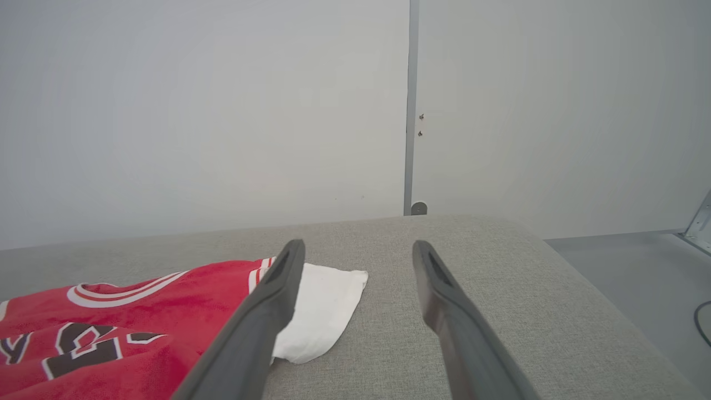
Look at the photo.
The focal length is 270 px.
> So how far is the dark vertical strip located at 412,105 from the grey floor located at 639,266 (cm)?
I get 94.8 cm.
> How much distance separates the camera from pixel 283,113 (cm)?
That's 53.5 cm.
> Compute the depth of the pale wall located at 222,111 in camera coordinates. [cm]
Approximately 52.5 cm.
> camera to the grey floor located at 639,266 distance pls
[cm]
86.5 cm from the camera.
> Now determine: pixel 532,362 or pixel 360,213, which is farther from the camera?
It would be pixel 360,213.
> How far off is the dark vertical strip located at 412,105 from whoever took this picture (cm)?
It's about 59.0 cm away.
